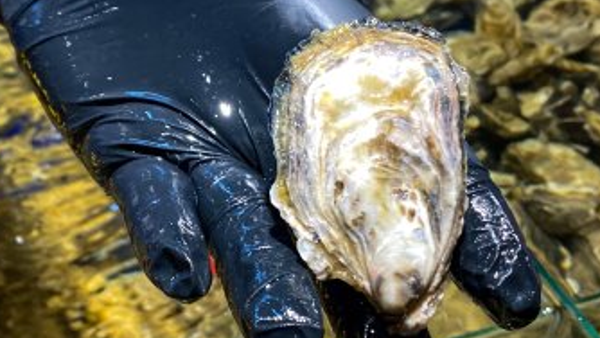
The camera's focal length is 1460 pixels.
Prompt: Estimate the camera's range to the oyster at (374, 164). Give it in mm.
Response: Around 388 millimeters

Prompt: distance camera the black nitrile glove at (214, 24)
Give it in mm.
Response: Around 442 millimeters

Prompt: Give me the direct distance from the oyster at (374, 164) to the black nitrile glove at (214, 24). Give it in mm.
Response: Around 81 millimeters

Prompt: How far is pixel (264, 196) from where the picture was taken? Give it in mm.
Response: Around 400 millimeters

